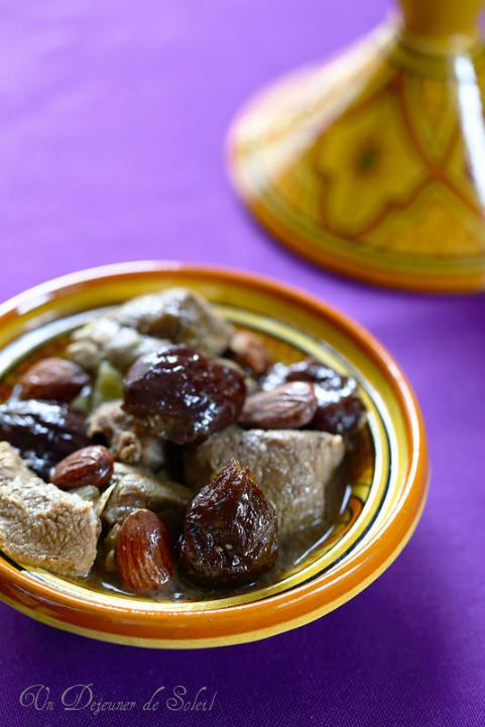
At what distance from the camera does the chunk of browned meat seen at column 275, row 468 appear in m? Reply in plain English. About 0.335 m.
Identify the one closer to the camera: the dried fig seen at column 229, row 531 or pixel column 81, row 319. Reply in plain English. I'd say the dried fig seen at column 229, row 531.
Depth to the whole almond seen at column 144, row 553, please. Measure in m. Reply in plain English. 0.307 m.
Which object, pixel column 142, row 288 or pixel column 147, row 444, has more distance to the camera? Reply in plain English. Pixel column 142, row 288 lies farther out.
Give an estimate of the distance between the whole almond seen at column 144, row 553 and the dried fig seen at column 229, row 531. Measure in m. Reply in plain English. About 0.024 m apart.
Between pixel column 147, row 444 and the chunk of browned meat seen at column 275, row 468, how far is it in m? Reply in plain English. Somewhere around 0.038 m.
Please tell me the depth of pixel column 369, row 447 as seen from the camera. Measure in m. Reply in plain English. 0.347 m, roughly.
